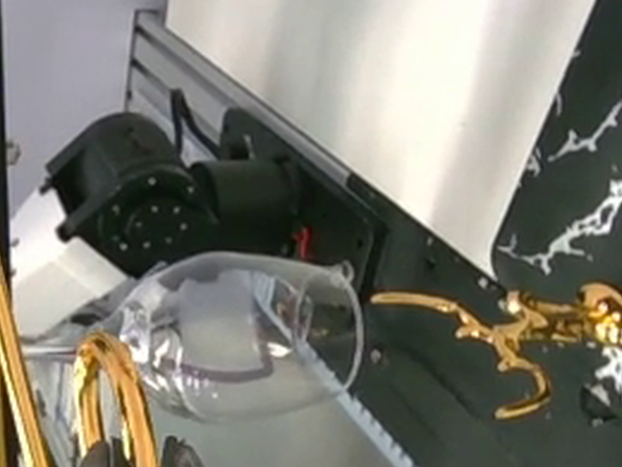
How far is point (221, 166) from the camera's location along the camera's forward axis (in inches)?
22.64

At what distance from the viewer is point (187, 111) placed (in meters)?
0.670

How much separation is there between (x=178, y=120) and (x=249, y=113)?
0.220 feet

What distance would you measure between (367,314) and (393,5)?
0.548ft

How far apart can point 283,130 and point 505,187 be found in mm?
203

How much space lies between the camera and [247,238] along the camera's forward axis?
56.9 centimetres

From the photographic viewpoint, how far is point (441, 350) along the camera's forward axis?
48.7 cm

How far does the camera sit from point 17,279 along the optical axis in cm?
52.2

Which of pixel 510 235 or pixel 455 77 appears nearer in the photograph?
pixel 510 235

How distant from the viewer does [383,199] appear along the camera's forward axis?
1.745ft

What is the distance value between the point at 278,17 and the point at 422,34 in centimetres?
15.2

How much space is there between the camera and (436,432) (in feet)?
1.614

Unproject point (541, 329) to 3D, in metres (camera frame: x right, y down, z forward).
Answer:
(0.085, 0.037, 0.365)

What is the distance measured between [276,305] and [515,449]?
131 millimetres

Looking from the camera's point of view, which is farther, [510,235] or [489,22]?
[489,22]

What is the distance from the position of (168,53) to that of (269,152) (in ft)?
0.665

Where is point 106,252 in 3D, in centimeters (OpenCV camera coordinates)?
(-11.5, 1.1, 52.2)

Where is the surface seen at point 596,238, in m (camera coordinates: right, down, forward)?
(0.109, 0.003, 0.382)

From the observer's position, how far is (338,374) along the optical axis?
1.517ft

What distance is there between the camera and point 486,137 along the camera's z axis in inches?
18.09
